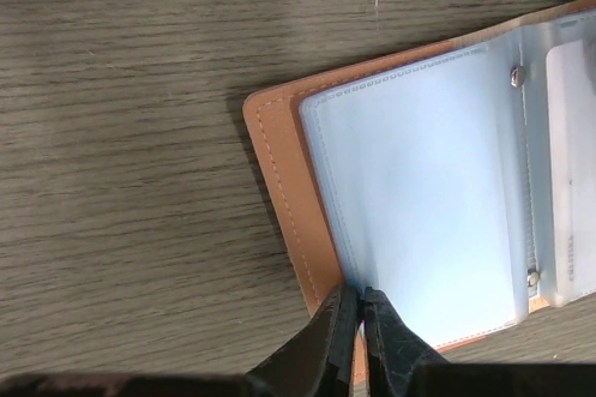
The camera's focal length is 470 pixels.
Toward the wallet: must the tan leather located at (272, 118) shift left or right in the frame?
Options: right | left

right

When the wallet is moved to the tan leather, is the motion up or down in the image?
Options: down | up

up

